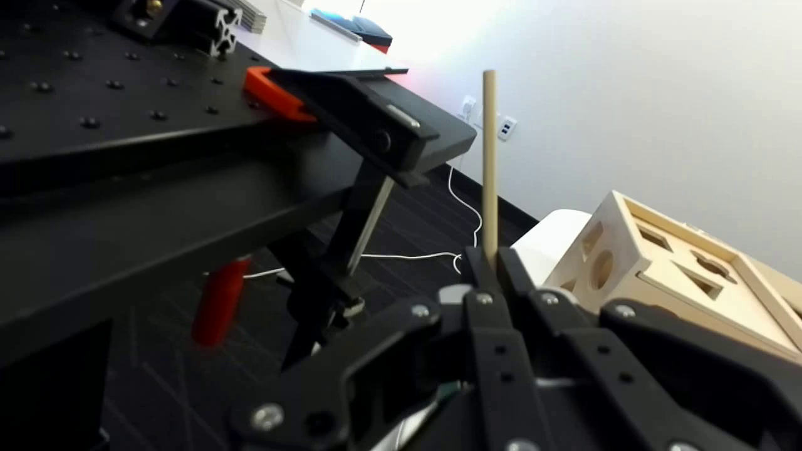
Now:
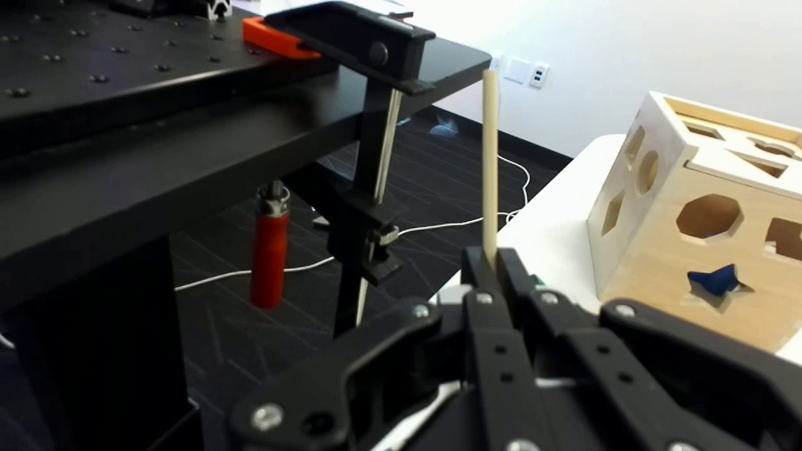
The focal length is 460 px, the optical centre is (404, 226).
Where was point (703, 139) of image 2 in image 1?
[654, 249]
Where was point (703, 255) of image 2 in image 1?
hidden
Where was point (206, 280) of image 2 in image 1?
hidden
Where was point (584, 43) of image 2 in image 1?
[553, 108]
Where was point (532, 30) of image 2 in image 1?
[507, 86]
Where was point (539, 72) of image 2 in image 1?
[506, 126]
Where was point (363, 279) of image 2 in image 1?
[317, 343]
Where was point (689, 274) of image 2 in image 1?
hidden
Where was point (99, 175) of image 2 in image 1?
[72, 239]
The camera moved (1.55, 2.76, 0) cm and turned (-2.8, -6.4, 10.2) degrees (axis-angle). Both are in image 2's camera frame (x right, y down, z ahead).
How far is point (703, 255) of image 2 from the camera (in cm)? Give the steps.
In image 1: hidden, so can't triangulate
Depth ≈ 34.8 cm
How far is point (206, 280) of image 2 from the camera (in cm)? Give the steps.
In image 1: hidden, so can't triangulate
Depth ≈ 144.8 cm
